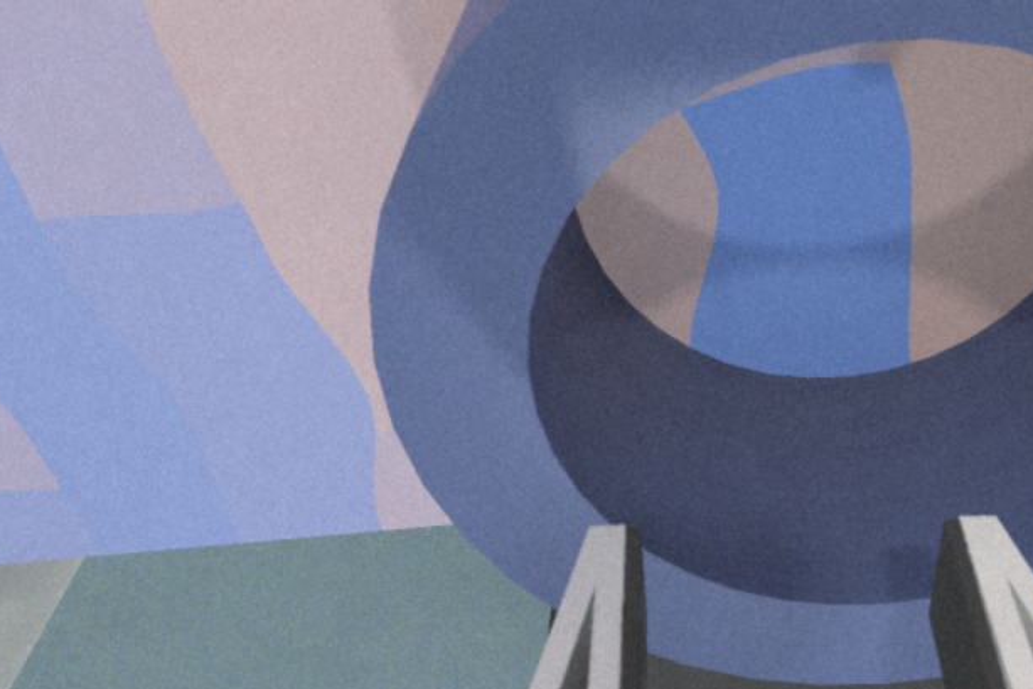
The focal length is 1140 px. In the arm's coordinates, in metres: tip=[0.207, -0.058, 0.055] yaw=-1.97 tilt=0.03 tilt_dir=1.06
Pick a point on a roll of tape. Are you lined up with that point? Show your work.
Roll of tape: pixel (855, 479)
Going straight down, the gripper lands at: (764, 248)
Error right in the picture ~ 0.013 m
Error up in the picture ~ -0.025 m
Picture right, in the arm's axes = (cos(yaw), sin(yaw)) = (cos(-1.97), sin(-1.97)) = (-0.389, -0.921)
Picture up, in the arm's axes = (-sin(yaw), cos(yaw)) = (0.921, -0.389)
Move = error right * picture right + error up * picture up = 0.013 * (-0.389, -0.921) + (-0.025) * (0.921, -0.389) = (-0.028, -0.002) m
New position = tip + move = (0.207, -0.058) + (-0.028, -0.002) = (0.179, -0.060) m
Length of the move = sqrt((-0.028)**2 + (-0.002)**2) = 0.028 m
Lined up (within 0.02 m)? 0.028 >= 0.02, so no
